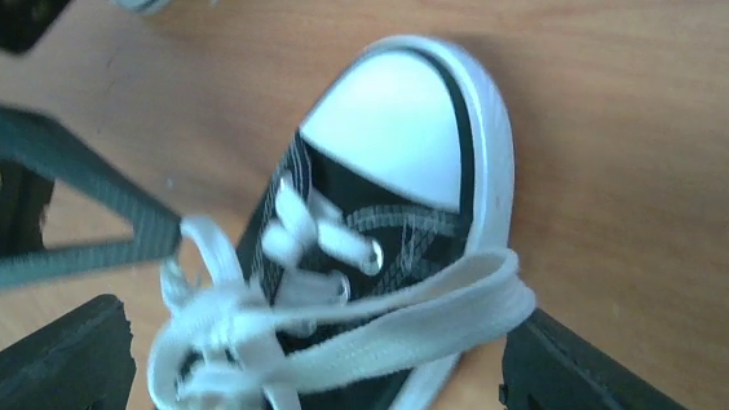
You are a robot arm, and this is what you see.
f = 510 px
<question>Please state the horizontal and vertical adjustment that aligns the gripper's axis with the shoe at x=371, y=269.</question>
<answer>Right 15 mm and down 30 mm.</answer>
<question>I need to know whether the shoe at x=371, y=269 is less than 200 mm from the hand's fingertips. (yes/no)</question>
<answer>Yes.</answer>
